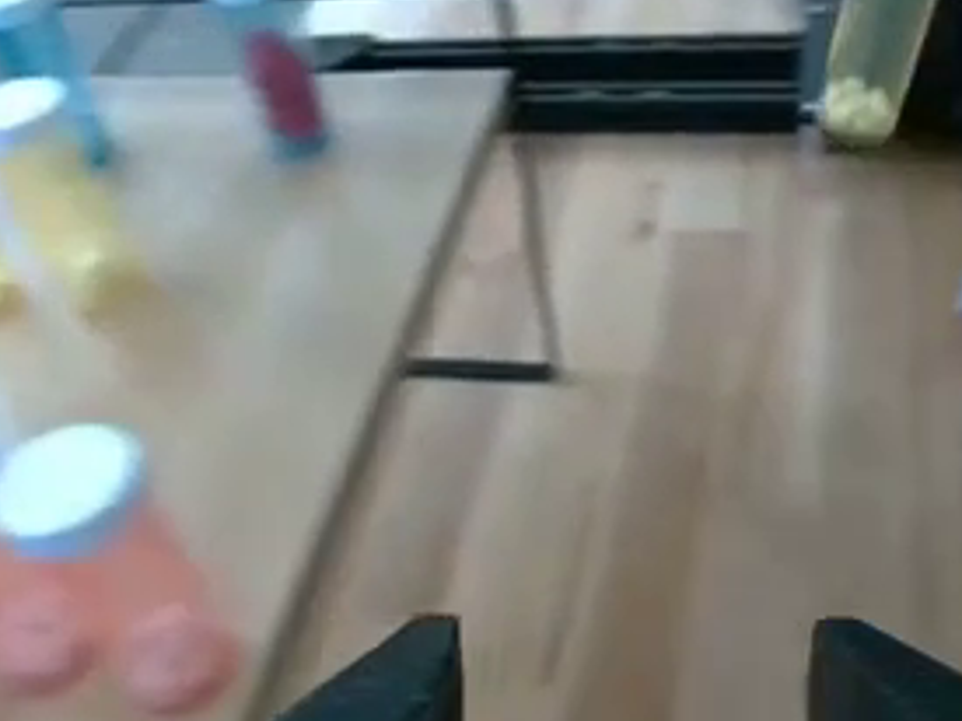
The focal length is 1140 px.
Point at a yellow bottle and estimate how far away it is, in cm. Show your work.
Pixel: (12, 120)
Endpoints: (1, 86), (107, 299)
Size in pixels = sqrt((107 - 1)**2 + (299 - 86)**2) = 238 px
Real size ~ 6.3 cm
Distance from the camera = focal length * real size / size in pixels = 1140 * 6.3 / 238 = 30.2 cm
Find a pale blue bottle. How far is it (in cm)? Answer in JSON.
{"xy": [5, 8], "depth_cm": 34.2}
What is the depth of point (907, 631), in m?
0.39
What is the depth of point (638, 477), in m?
0.46
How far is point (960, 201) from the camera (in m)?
0.56
